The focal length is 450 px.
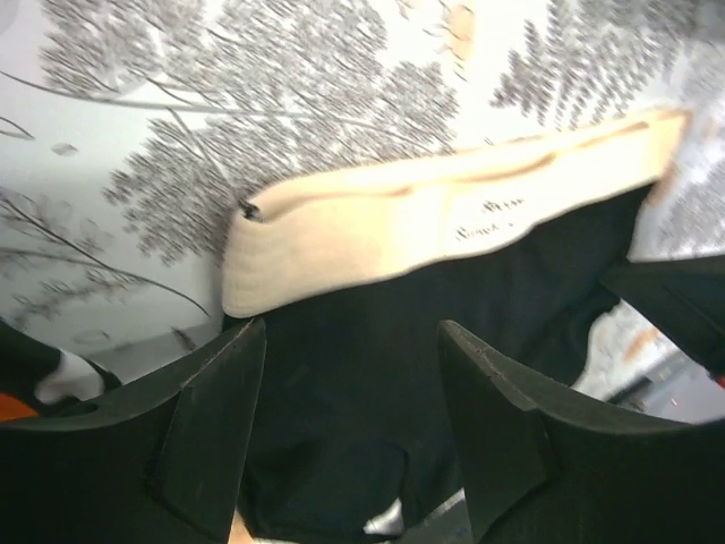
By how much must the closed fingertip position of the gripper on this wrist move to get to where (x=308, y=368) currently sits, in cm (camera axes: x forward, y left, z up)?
(3.1, 1.7, -2.0)

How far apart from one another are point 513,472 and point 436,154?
0.12 metres

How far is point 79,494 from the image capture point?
5.6 cm

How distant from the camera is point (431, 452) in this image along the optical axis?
0.868 feet

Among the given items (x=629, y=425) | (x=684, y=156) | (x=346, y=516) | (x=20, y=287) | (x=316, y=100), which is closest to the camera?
(x=629, y=425)

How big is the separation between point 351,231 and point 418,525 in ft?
0.88

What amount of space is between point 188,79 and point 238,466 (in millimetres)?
101

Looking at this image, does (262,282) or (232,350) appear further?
(262,282)

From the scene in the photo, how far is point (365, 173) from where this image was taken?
151 mm

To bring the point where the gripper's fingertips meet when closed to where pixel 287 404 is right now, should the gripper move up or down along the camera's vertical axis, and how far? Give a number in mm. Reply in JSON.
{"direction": "down", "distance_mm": 34}

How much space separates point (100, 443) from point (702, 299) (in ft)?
1.05

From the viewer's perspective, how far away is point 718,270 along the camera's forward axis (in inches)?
10.06

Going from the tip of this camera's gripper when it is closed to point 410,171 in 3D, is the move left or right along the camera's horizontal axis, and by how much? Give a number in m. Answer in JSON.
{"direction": "right", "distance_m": 0.022}

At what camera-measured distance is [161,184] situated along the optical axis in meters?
0.12

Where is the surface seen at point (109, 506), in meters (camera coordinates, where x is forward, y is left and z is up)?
(0.060, 0.034, -0.032)

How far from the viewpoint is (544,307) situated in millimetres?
270

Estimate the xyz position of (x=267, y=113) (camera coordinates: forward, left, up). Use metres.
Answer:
(0.126, 0.024, 0.046)

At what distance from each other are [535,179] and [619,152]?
0.08 meters

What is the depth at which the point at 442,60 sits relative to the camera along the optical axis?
5.95 inches

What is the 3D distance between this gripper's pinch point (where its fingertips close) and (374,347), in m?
0.05

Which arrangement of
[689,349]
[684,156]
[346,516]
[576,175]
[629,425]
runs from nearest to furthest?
[629,425]
[576,175]
[346,516]
[689,349]
[684,156]

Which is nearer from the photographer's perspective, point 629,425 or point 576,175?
point 629,425

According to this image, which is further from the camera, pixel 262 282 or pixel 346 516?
pixel 346 516

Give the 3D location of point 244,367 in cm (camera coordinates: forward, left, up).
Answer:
(12.3, 3.0, -2.5)

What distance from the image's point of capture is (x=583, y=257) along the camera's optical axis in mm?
269

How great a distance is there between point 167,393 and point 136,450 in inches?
0.77

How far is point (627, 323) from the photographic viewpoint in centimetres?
39.0
